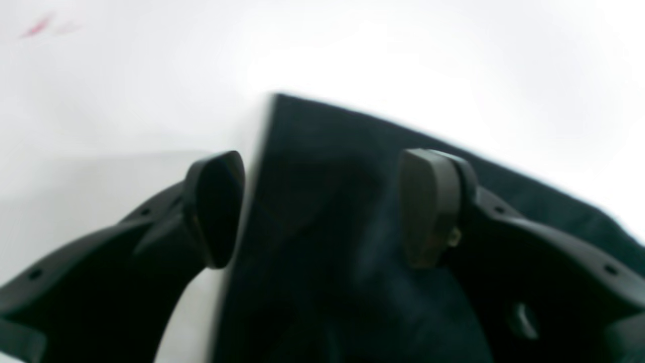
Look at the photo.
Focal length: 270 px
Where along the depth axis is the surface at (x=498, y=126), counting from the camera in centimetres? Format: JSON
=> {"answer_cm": 15.5}
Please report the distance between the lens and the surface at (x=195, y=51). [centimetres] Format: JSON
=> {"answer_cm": 13.7}
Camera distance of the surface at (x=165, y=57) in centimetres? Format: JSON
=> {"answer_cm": 13.5}
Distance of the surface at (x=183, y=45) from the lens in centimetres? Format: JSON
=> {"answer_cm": 13.6}
